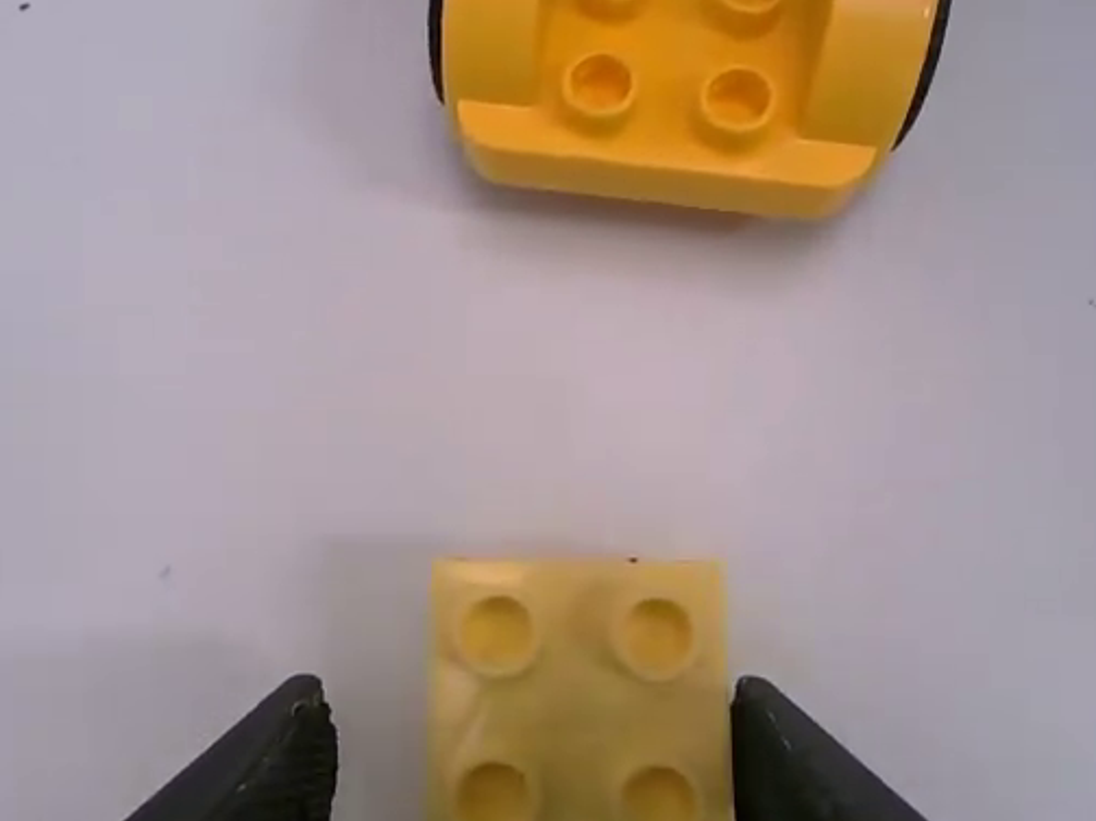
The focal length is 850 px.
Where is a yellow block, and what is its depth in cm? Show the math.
Pixel: (580, 789)
Endpoints: (428, 745), (728, 745)
Apparent size = 728 − 428 = 300 px
Actual size ≈ 3.1 cm
Depth = focal length × actual size / apparent size = 850 × 3.1 / 300 = 8.8 cm
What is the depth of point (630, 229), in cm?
12.2
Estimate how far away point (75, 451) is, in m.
0.12
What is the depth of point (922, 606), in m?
0.11
